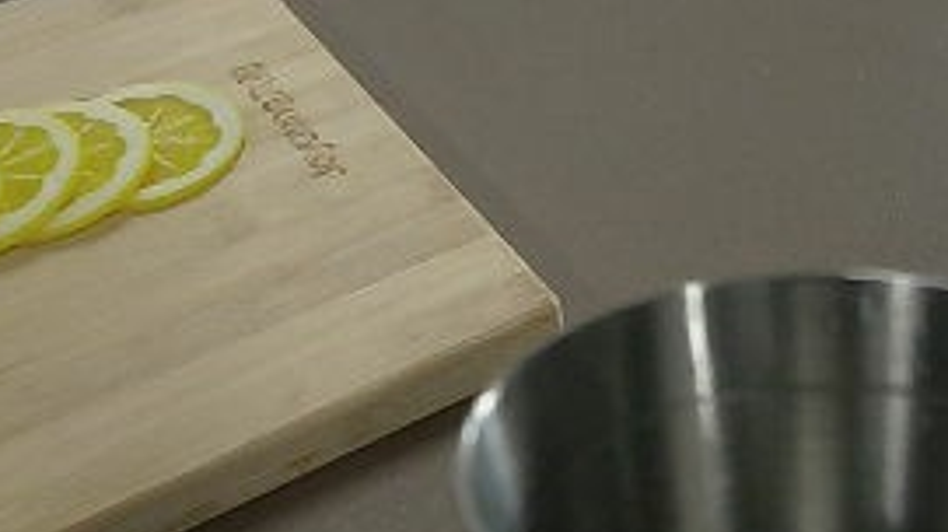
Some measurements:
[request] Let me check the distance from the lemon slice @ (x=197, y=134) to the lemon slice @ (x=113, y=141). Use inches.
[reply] 0.9 inches.
